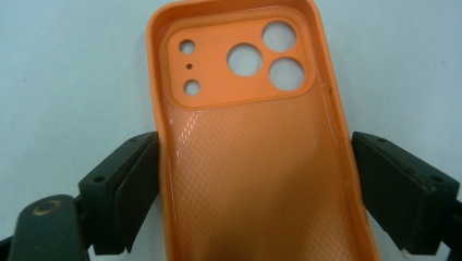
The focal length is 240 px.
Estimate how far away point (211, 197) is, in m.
0.083
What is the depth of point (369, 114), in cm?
10.5
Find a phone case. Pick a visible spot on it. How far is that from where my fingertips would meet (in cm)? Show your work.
Where the fingertips would meet: at (253, 144), depth ≈ 11.2 cm
Phone case: at (262, 201), depth ≈ 8.3 cm
Forward = object depth − fingertip depth = 8.3 − 11.2 = -2.9 cm
Right of the fingertips ≈ 0.0 cm
Down from the fingertips ≈ 1.8 cm
Straight-line distance = √(forward² + right² + down²) = √((-2.9)² + 0.0² + 1.8²) = 3.4 cm
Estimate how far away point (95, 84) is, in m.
0.106
